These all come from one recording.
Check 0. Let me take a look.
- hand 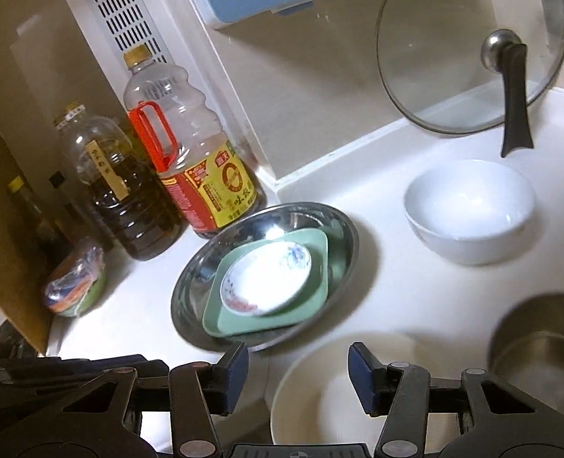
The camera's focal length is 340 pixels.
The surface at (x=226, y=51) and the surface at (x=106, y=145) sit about 0.242m from each other.
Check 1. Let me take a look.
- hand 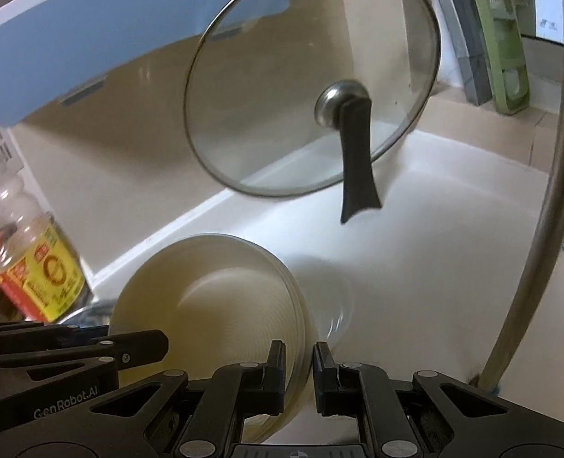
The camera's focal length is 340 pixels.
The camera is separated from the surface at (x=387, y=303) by 0.326m.
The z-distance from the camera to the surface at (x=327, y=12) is 0.435m.
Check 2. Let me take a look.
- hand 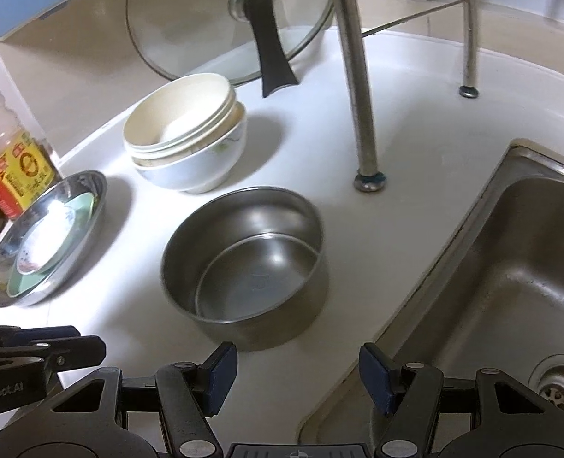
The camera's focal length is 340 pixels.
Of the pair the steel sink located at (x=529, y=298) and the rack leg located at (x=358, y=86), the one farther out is the steel sink.
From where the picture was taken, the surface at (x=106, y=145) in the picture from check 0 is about 0.466m away.
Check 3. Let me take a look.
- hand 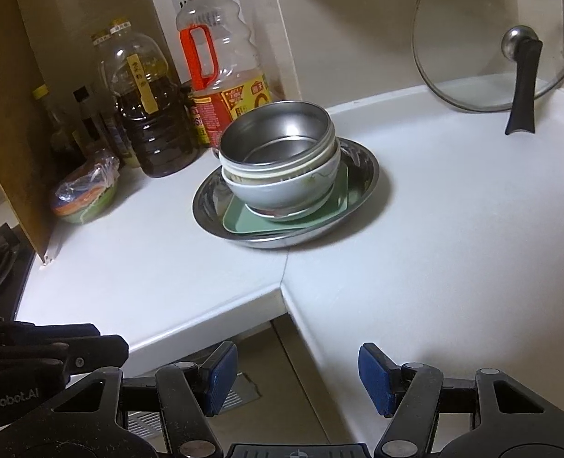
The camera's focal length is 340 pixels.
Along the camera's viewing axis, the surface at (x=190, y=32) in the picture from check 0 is 0.449m out.
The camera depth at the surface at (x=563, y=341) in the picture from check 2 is 0.320m.
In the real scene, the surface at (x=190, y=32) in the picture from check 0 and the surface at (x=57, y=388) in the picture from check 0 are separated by 0.492m, point to point.
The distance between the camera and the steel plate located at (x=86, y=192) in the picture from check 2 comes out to 0.409m.
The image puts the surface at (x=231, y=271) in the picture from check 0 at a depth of 0.389m.
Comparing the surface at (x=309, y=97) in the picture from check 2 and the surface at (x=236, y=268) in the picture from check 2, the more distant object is the surface at (x=309, y=97) in the picture from check 2.
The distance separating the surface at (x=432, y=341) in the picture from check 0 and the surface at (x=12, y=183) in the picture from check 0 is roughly 0.728m.
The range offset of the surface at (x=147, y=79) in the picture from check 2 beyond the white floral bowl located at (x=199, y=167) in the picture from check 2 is 0.167m.
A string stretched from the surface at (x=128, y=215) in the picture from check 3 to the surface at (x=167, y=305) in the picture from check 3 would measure 0.241m.
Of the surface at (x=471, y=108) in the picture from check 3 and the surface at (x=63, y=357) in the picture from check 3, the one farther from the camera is the surface at (x=471, y=108) in the picture from check 3.
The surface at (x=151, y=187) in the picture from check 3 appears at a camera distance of 0.561m.
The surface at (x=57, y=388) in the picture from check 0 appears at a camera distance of 0.130m.
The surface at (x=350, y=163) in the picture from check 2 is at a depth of 0.339m.
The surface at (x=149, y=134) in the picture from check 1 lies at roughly 0.359m from the camera.
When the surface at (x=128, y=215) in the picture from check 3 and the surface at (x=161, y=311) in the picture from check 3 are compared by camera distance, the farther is the surface at (x=128, y=215) in the picture from check 3.
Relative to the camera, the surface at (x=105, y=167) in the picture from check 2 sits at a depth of 0.468m.
